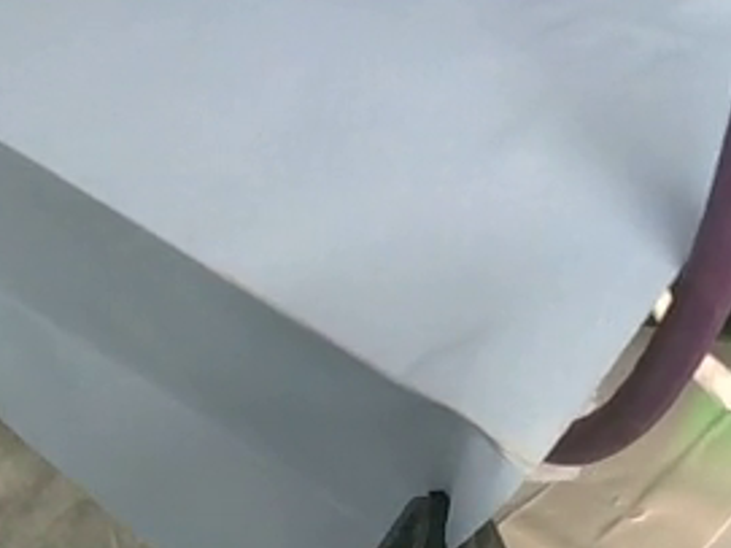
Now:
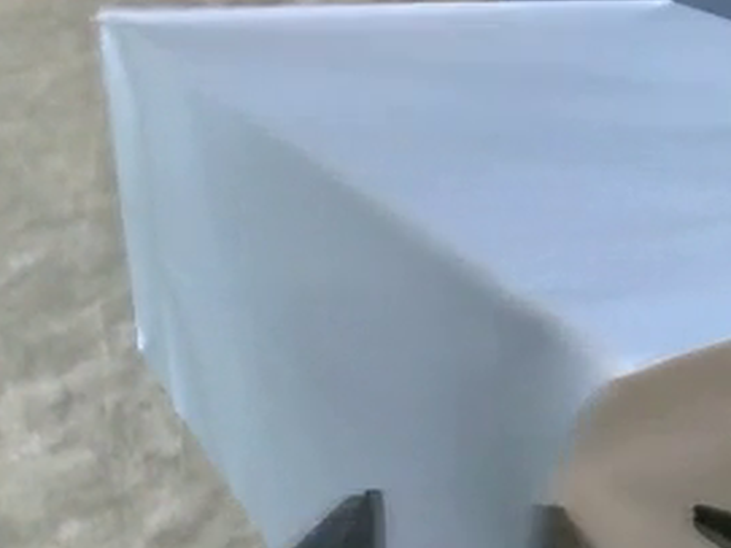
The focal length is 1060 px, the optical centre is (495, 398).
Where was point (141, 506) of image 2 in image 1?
out of view
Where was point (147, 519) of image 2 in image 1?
out of view
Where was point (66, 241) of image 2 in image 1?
out of view
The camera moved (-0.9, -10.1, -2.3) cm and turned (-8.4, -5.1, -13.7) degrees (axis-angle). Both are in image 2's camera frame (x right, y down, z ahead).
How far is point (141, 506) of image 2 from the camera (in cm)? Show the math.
Same point in image 1: out of view, so can't triangulate
Depth by eye ≈ 36.8 cm
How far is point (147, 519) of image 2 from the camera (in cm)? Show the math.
Same point in image 1: out of view, so can't triangulate
Depth by eye ≈ 37.0 cm
